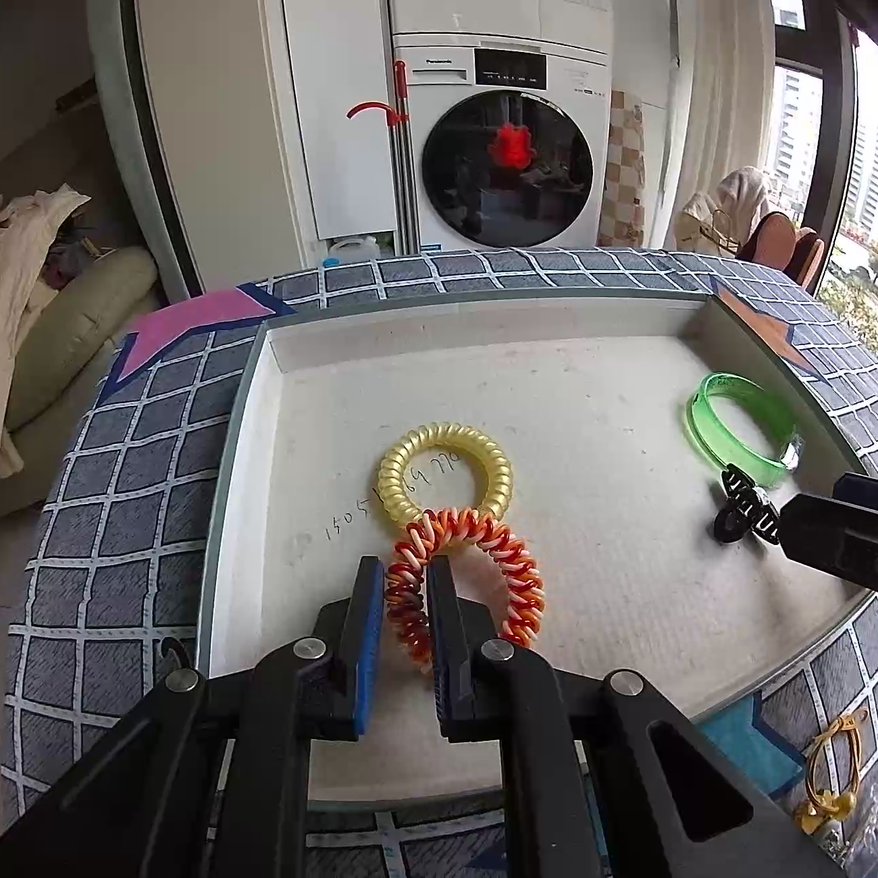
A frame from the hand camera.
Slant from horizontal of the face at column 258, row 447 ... 84 deg
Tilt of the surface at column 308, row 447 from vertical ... 88 deg
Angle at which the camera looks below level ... 48 deg
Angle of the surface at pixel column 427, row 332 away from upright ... 11 deg
